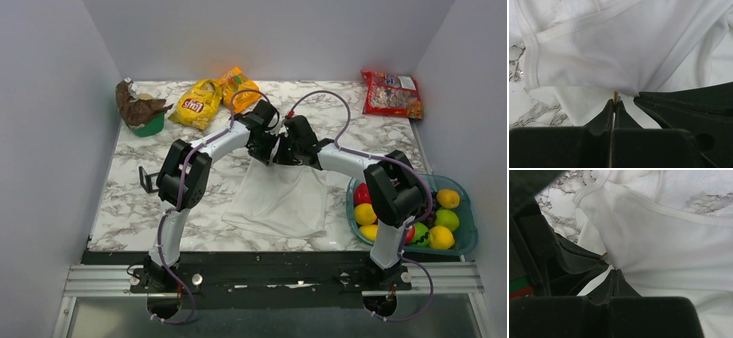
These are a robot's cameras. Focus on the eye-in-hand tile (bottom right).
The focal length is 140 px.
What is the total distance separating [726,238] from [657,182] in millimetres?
90

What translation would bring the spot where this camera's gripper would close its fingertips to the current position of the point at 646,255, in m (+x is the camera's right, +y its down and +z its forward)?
(0.033, -0.019, 0.004)

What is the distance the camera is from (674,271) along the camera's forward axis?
148 mm

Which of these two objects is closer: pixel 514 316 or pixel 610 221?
pixel 514 316

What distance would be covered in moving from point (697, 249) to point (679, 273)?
30 mm

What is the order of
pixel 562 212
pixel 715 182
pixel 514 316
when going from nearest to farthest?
pixel 514 316, pixel 715 182, pixel 562 212

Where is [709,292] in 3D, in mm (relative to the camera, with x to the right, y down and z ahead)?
(94, 41, 146)

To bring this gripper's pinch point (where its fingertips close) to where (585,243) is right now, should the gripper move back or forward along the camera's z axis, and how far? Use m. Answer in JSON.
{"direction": "forward", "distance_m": 0.050}

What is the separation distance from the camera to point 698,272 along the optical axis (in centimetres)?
14.2

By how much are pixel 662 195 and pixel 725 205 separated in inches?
2.35

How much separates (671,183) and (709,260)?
8.9 cm

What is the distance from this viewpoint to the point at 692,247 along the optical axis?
14.0 cm

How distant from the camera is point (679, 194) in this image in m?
0.143

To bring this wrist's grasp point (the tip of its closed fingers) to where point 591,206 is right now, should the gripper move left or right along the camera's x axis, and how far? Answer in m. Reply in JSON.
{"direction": "left", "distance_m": 0.031}

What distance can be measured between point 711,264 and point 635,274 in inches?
3.06

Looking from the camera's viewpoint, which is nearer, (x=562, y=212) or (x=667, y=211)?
(x=667, y=211)

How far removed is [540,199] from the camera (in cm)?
22.4

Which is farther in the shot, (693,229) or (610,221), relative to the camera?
(610,221)

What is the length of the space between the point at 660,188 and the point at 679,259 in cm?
7.9

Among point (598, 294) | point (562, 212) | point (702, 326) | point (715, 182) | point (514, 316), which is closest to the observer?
point (514, 316)

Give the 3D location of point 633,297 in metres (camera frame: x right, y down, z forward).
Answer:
(0.003, 0.011, 0.034)

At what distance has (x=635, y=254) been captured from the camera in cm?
15.4

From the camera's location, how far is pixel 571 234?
8.34 inches

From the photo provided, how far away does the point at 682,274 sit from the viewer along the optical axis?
14.6cm

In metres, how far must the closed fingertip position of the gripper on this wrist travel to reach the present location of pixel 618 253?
0.022

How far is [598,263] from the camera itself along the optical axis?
0.139m

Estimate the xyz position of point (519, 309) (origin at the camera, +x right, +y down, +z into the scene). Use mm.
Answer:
(-24, 13, 32)
